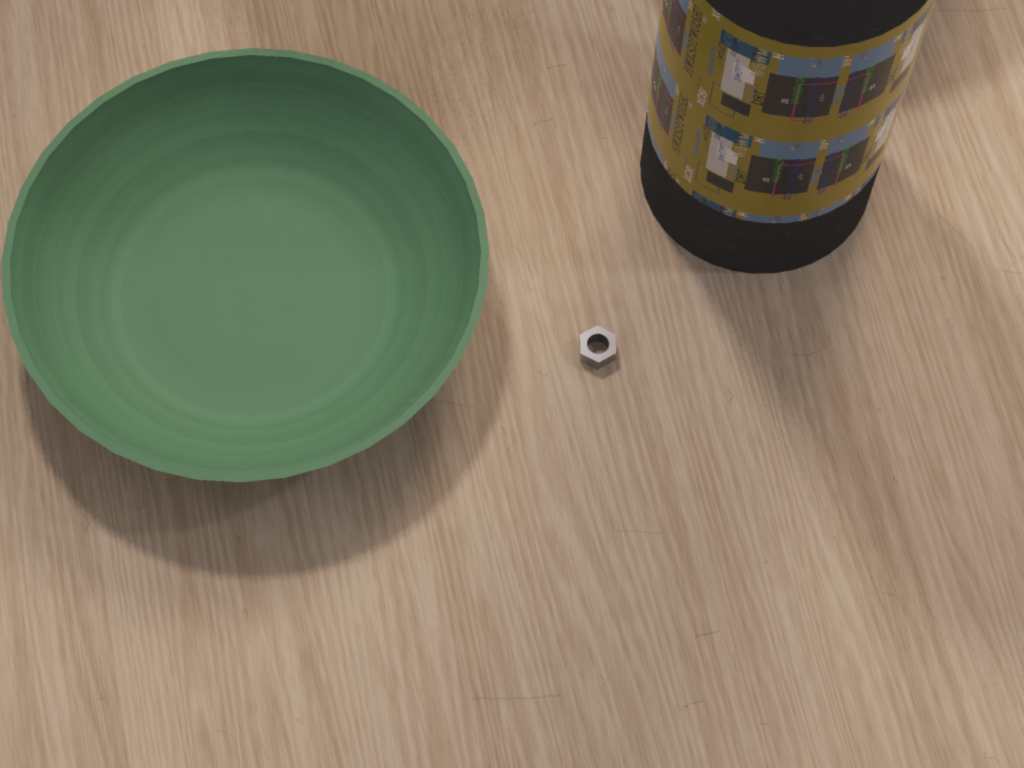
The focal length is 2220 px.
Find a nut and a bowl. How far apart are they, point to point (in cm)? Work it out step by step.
Nut: pixel (597, 337), depth ≈ 81.1 cm
Bowl: pixel (245, 265), depth ≈ 82.0 cm
Offset across the image ≈ 13.2 cm
Depth offset = 82.0 - 81.1 = 0.9 cm
Straight-line distance = √(offset across the image² + depth offset²) = √(13.2² + 0.9²) = 13.2 cm
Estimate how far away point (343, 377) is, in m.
0.802
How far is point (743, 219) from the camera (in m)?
0.790
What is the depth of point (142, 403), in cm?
79.0
